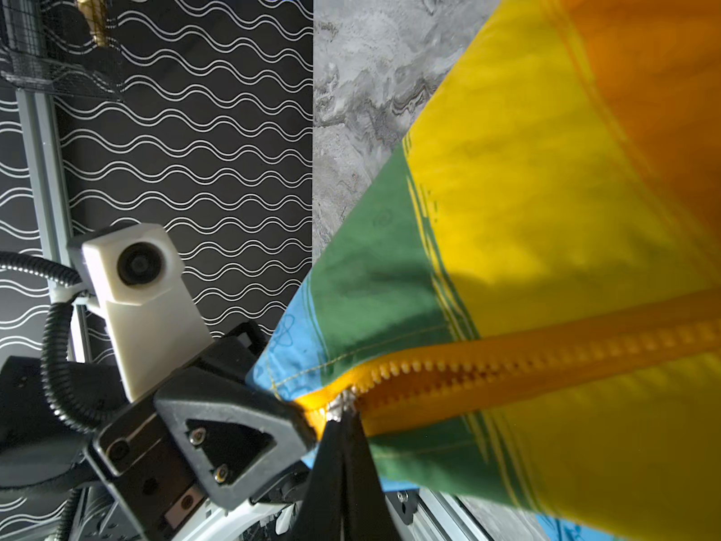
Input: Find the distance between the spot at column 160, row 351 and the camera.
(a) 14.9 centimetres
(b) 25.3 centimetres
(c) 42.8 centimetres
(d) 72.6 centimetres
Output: a
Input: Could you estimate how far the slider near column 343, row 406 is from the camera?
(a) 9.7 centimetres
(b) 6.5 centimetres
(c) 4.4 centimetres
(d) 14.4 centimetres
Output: a
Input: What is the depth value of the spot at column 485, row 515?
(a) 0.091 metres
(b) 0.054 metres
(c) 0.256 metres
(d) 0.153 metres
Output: c
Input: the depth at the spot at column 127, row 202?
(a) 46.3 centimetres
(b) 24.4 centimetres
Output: a
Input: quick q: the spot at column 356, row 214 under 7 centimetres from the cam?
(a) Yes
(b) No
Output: b
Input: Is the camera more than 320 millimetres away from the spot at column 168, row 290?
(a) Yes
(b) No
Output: b
